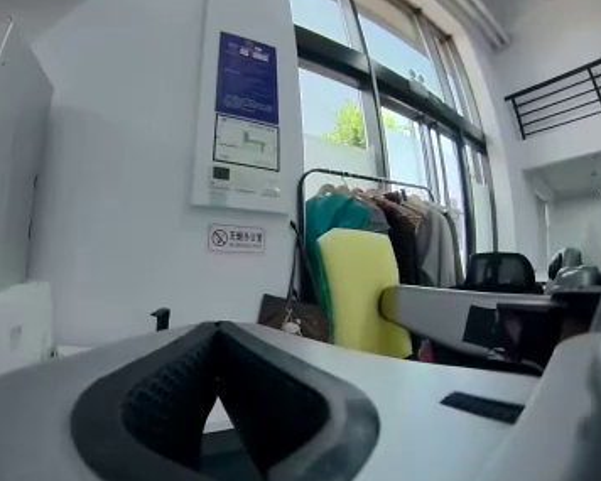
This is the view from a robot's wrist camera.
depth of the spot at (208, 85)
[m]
0.891
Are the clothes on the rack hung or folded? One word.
Hung
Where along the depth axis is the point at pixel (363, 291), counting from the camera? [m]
0.181
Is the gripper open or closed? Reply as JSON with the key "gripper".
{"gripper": "closed"}
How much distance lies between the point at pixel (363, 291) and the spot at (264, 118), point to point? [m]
1.045
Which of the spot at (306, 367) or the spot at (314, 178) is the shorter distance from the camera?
spot at (306, 367)
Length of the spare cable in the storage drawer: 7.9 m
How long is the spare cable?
The spare cable is 7.9 m long.
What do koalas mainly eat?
Koalas mainly eat eucalyptus leaves.
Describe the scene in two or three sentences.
This is a bright, white-walled room with tall windows and a rack of clothes on hangers beside them. A yellow panel-like object stands in front of the rack, near white desks and a black office chair. A blue poster and a no-smoking sign are on the wall, and the dark gripper fingers are in the foreground.
